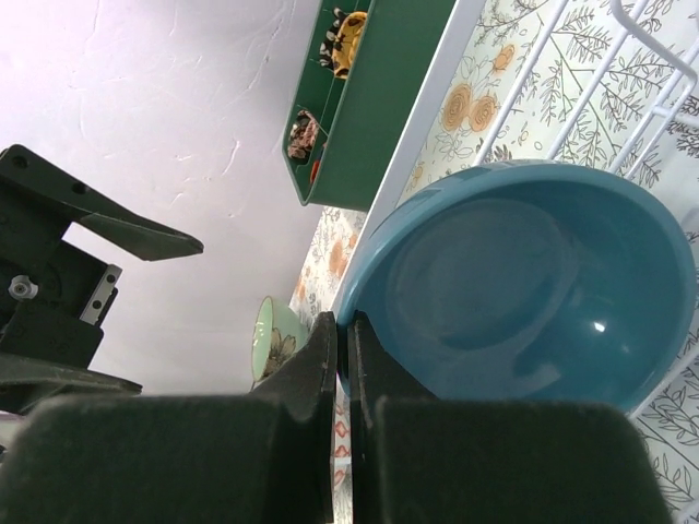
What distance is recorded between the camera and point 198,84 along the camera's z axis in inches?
22.22

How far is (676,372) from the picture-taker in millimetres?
169

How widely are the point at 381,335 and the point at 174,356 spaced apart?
2.498 ft

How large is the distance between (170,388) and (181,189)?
448mm

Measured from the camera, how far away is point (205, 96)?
57.5cm

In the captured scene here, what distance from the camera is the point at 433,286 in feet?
0.575

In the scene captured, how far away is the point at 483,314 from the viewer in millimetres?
182

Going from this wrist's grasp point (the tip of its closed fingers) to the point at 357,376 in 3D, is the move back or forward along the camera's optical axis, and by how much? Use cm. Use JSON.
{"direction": "back", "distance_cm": 5.9}

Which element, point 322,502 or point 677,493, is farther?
point 677,493

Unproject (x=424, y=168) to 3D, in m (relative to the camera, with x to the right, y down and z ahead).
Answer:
(0.067, -0.089, 0.388)

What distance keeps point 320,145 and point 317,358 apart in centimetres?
43.0

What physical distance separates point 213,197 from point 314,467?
65.4 centimetres

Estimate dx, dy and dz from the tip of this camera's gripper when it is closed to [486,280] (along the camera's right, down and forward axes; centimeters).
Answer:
(5.7, -1.4, 2.7)

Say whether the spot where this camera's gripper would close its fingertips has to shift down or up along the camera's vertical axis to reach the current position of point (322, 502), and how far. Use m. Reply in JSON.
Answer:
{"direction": "down", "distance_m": 0.019}

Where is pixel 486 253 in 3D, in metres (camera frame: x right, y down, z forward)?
(0.054, -0.005, 0.170)

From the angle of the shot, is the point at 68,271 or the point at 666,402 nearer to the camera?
the point at 666,402

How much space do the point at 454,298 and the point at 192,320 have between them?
0.699m

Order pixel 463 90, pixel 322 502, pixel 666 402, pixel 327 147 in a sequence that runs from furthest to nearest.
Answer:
pixel 327 147, pixel 463 90, pixel 666 402, pixel 322 502

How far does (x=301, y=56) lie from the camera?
572 mm

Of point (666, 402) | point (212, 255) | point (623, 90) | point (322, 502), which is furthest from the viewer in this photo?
point (212, 255)

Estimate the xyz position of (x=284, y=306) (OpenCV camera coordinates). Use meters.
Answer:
(-0.092, 0.055, 0.601)

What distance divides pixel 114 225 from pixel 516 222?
0.227 metres

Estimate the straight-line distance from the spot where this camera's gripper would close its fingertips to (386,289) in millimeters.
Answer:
26

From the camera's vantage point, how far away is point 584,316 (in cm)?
17.0

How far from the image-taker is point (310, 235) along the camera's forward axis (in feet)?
2.415

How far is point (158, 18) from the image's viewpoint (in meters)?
0.513

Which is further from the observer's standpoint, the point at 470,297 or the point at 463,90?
the point at 463,90
